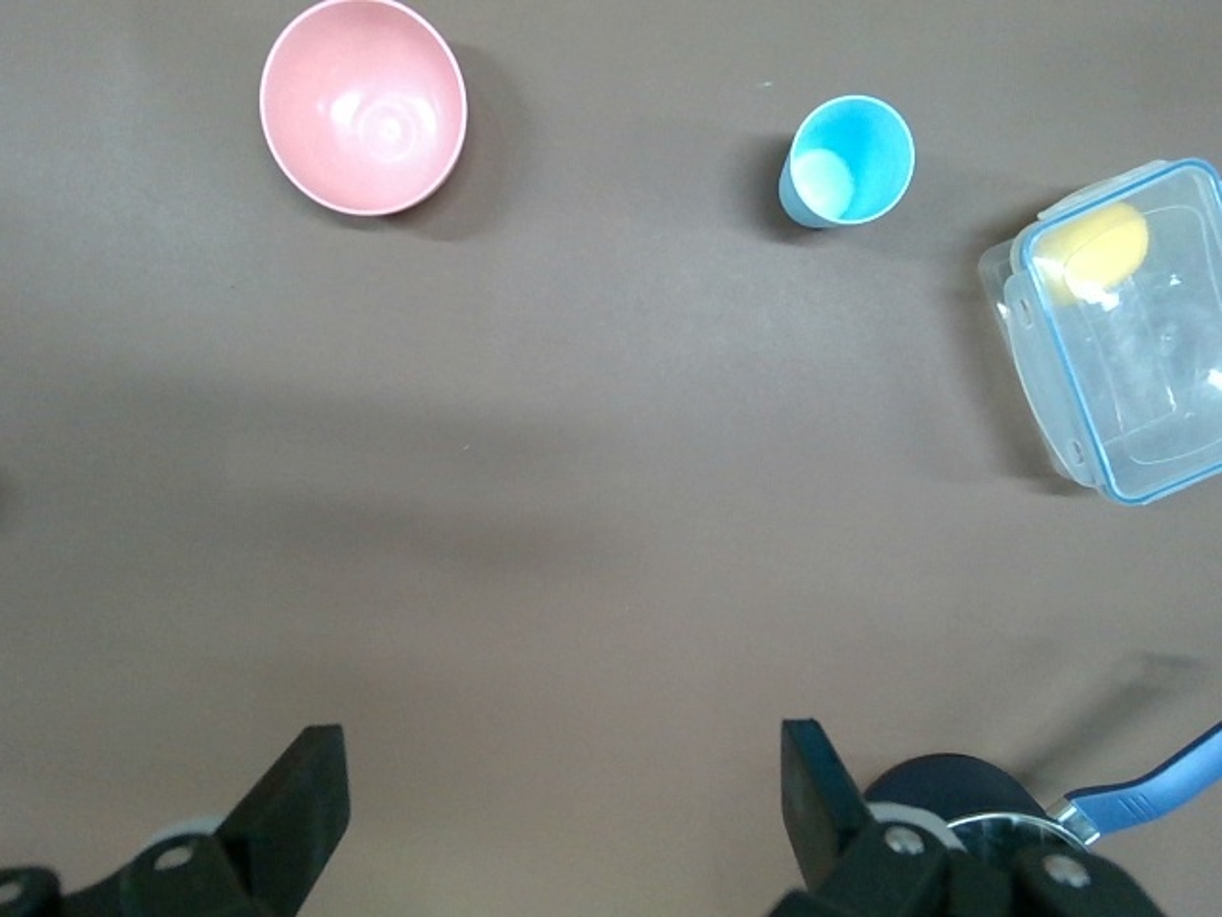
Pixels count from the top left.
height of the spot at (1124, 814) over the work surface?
7.1 cm.
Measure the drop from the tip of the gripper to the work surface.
40.4 cm.
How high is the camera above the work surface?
55.7 cm.
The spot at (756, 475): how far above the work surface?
0.0 cm.
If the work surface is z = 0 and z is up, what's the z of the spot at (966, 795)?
5.8 cm.
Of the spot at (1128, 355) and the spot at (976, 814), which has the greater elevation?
The spot at (976, 814).
